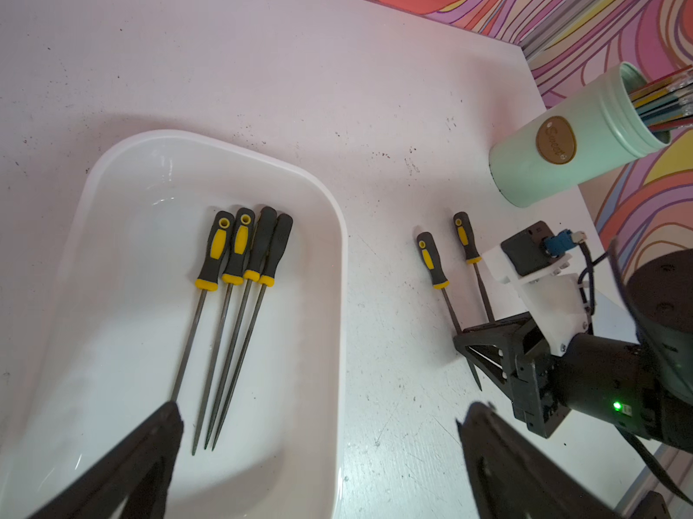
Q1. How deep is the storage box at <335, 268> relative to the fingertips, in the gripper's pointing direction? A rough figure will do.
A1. 14 cm

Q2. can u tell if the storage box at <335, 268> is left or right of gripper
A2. right

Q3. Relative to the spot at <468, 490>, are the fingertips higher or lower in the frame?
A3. higher

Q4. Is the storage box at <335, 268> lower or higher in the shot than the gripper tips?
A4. higher

